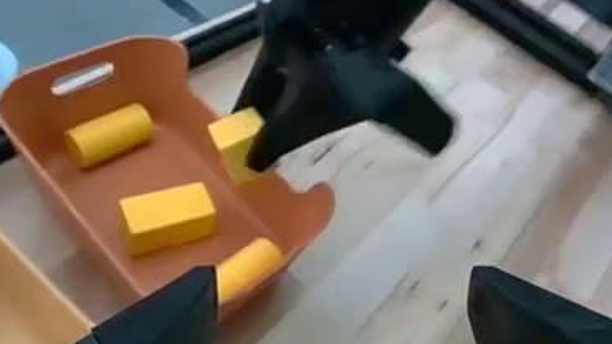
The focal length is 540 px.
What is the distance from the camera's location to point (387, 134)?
525 millimetres

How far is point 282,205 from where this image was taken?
0.392 m

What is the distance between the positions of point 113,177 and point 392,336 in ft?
0.787

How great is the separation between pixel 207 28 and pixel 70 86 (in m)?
0.182

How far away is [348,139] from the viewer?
1.663ft

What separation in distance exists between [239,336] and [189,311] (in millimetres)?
284

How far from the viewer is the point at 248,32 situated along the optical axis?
54.9cm

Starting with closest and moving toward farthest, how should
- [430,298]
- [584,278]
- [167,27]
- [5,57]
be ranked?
[430,298] < [584,278] < [5,57] < [167,27]

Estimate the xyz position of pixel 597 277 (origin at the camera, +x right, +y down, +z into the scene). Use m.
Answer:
(0.263, 0.095, 0.482)

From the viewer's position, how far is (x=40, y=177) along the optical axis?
0.314 metres

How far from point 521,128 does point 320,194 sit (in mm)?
332

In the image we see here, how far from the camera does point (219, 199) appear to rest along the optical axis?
0.416 metres

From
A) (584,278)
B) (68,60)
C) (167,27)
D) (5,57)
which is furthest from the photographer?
(167,27)

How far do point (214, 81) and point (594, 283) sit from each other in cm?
39.1

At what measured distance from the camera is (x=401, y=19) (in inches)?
10.44

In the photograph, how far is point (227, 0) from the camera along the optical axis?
2.055 meters

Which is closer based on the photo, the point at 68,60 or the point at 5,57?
the point at 68,60

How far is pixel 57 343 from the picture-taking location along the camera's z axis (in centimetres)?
30.0

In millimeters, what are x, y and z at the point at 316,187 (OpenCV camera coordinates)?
(7, 11, 364)

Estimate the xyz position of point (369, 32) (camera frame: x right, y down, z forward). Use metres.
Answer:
(0.031, -0.067, 0.265)

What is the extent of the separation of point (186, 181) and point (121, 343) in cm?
35.5

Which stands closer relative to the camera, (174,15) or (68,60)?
(68,60)

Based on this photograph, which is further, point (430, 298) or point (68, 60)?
point (430, 298)
